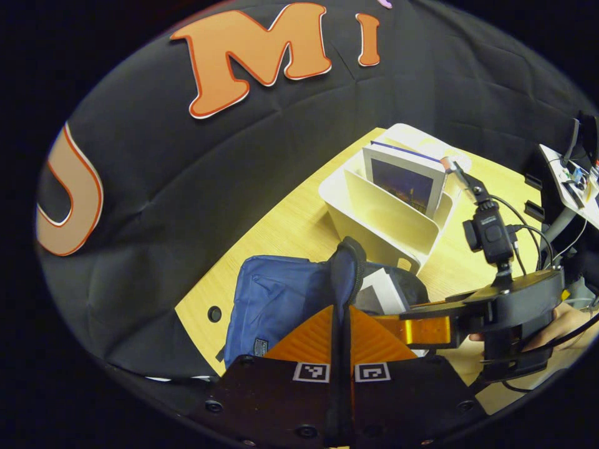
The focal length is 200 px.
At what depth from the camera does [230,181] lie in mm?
445

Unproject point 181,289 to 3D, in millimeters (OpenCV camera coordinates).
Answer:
(-382, 223, 519)

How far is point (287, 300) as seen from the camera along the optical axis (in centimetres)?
36.4

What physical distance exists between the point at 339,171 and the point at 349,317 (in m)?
0.341

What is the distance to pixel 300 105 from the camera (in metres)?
0.427

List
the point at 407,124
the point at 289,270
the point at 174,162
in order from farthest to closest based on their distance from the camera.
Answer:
the point at 407,124
the point at 289,270
the point at 174,162

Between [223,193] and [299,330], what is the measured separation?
0.423 metres

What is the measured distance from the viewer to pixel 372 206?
41.7cm

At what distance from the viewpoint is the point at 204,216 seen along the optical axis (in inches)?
17.62

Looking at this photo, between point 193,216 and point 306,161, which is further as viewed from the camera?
point 306,161

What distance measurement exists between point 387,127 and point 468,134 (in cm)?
54.9

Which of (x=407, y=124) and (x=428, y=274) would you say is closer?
(x=428, y=274)

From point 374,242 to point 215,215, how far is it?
378 mm

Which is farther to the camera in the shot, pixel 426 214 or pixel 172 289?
pixel 172 289

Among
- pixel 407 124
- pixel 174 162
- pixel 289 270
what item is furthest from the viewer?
pixel 407 124

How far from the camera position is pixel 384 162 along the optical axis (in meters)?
0.324

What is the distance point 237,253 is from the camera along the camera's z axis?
58.5 centimetres

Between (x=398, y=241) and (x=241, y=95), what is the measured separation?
20.11 inches

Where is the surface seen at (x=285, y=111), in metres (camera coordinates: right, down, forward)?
(-0.047, -0.309, 0.412)

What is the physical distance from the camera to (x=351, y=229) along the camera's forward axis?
391mm

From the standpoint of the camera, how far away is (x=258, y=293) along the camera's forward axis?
0.384m

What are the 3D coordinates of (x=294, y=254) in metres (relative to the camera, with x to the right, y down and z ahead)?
(-0.015, 0.089, 0.525)

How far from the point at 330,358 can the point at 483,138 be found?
139.7 centimetres
